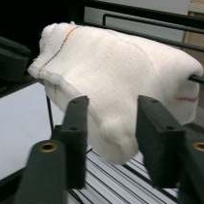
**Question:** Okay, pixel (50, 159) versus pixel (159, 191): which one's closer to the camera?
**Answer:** pixel (50, 159)

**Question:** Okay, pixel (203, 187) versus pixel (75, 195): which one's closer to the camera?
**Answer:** pixel (203, 187)

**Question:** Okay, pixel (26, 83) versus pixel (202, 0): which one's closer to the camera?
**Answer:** pixel (202, 0)

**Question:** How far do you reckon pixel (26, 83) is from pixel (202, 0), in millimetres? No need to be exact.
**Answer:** 1481

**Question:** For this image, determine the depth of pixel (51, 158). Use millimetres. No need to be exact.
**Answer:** 62

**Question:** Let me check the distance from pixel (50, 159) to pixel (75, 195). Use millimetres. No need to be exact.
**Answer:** 319

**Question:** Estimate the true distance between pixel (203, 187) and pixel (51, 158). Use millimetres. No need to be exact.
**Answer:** 42

